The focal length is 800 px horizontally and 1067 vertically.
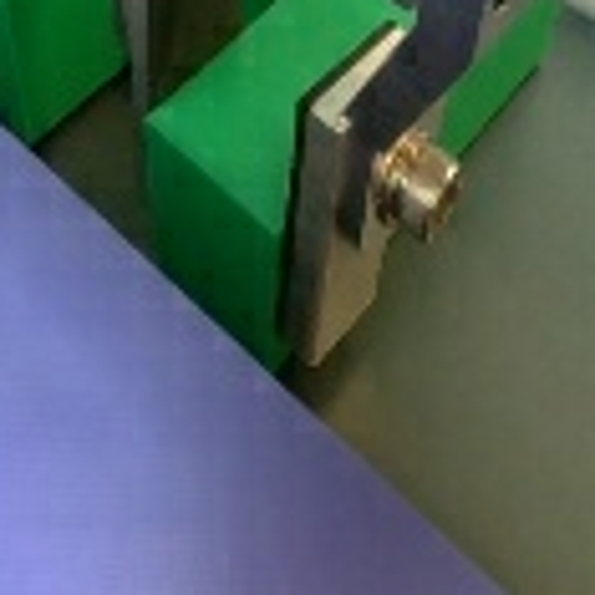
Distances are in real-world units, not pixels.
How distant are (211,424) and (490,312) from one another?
3.72 inches

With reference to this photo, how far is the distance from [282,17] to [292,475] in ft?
0.335

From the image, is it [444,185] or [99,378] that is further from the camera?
[444,185]

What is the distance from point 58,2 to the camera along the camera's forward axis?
175 millimetres

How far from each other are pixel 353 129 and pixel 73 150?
87 millimetres

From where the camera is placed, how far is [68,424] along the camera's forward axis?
0.252 feet

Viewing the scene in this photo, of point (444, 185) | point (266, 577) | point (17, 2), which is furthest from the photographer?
point (17, 2)

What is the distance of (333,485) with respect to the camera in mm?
75

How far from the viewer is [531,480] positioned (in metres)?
0.142

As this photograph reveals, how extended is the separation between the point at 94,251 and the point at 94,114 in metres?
0.104

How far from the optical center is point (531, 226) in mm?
173

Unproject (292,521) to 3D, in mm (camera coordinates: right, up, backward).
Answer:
(-1, -16, -73)

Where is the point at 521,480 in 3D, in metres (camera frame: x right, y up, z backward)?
(0.038, -0.024, -0.141)

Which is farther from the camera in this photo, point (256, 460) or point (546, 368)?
point (546, 368)

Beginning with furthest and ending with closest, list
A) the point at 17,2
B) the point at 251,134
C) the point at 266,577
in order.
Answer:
the point at 17,2, the point at 251,134, the point at 266,577

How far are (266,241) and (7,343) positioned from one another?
60 millimetres

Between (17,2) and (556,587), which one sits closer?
(556,587)

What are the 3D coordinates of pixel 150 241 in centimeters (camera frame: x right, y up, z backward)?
(-3.1, 0.9, -16.6)

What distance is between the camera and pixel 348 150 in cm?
11.8

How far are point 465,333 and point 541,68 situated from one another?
67 mm

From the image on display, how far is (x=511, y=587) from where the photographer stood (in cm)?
13.1

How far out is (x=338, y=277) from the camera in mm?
133

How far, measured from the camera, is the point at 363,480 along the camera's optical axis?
7.6cm
